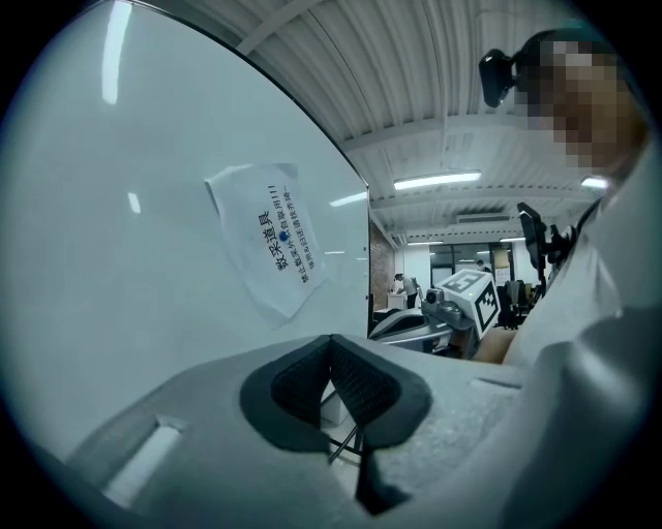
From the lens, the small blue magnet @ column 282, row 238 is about 31 centimetres away.
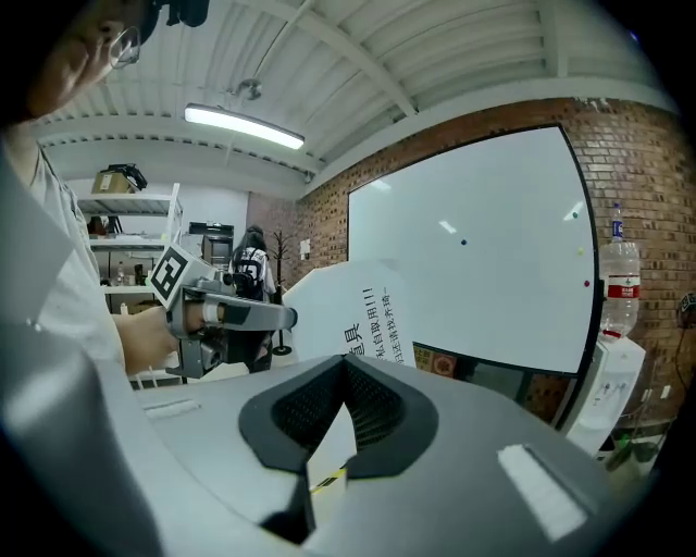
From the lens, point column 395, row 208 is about 79 centimetres away.
